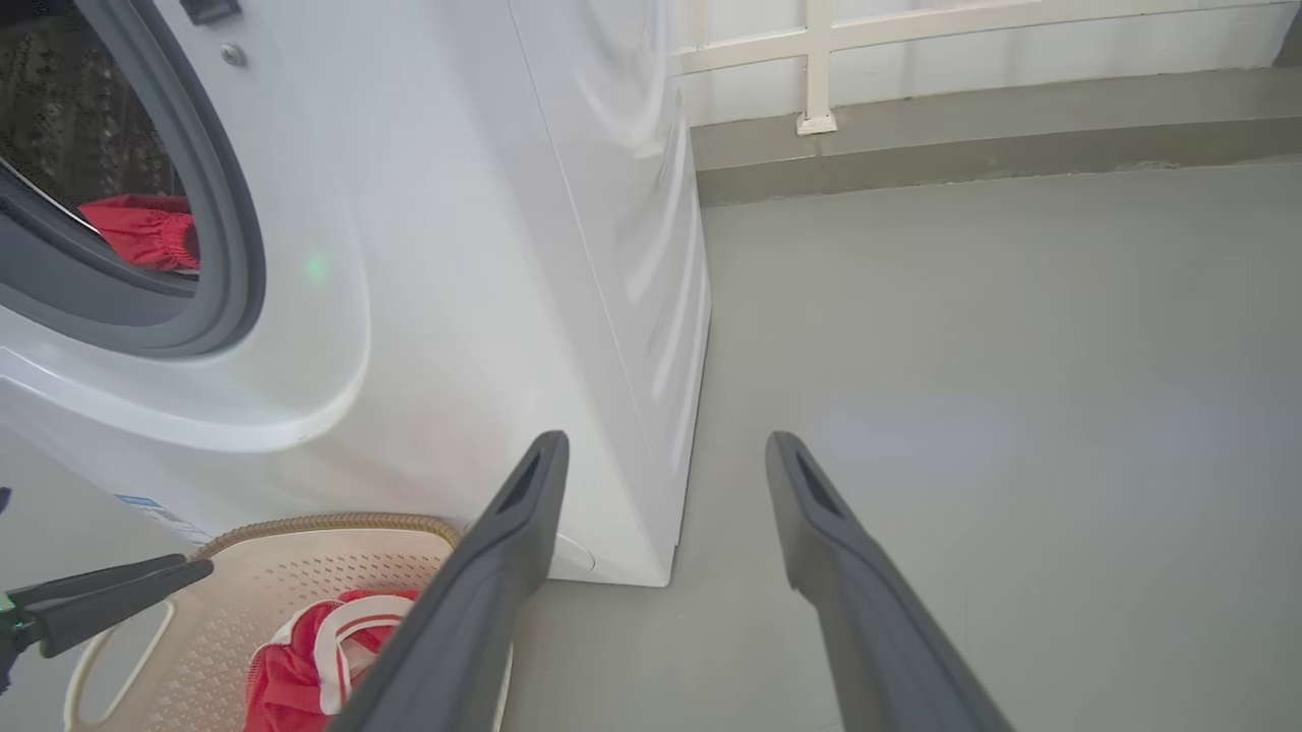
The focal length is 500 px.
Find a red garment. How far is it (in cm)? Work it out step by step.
Position in the image: (142, 232)
Opposite edges: (139, 195), (139, 266)
Span in the image = 266 - 195 = 71 px
Actual span ≈ 4.8 cm
Depth = focal length × actual span / span in the image = 500 × 4.8 / 71 = 33.8 cm
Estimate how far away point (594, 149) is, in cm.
24.7
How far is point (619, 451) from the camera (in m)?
0.284
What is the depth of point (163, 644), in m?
0.355
